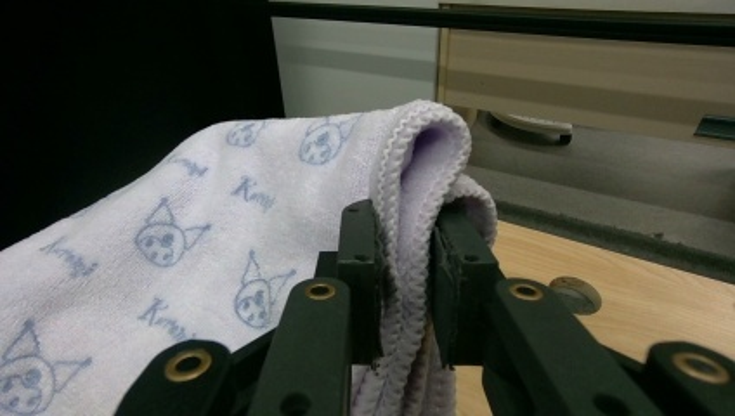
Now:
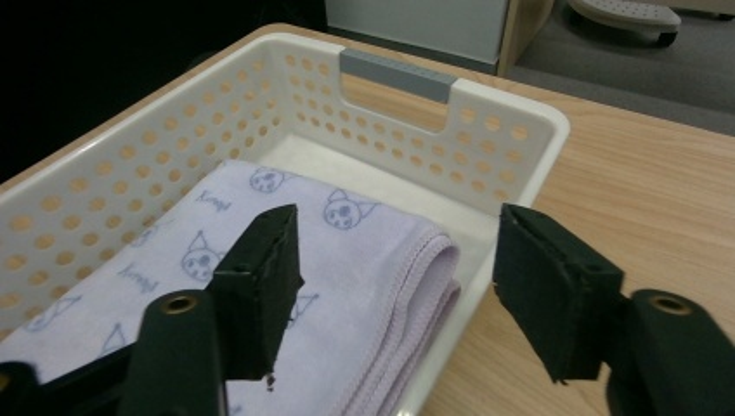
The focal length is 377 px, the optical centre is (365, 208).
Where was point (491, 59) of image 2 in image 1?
hidden
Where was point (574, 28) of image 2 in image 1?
[496, 130]
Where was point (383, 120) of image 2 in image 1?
hidden
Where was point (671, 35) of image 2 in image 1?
[568, 136]
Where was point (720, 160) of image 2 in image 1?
[508, 240]
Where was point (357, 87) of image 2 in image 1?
hidden
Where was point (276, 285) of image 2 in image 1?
on the gripper
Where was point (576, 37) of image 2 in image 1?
[498, 137]
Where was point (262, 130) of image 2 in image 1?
hidden
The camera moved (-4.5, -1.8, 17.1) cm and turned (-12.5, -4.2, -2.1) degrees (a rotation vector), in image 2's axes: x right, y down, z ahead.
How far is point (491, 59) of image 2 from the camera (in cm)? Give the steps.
Same point in image 1: hidden, so can't triangulate
Depth by eye ≈ 128.0 cm
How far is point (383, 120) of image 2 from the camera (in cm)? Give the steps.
Same point in image 1: hidden, so can't triangulate
Depth by eye ≈ 24.6 cm
